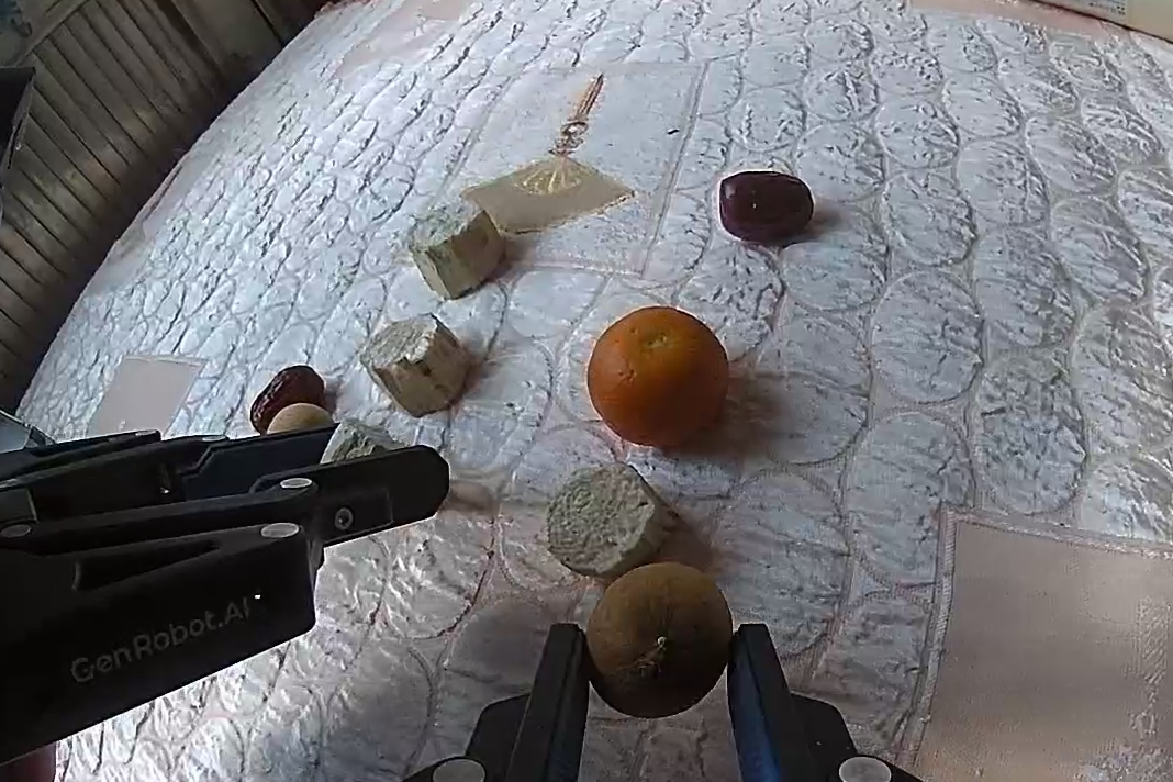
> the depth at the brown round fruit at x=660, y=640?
roughly 0.111 meters
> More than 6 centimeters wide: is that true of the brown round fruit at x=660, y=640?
nope
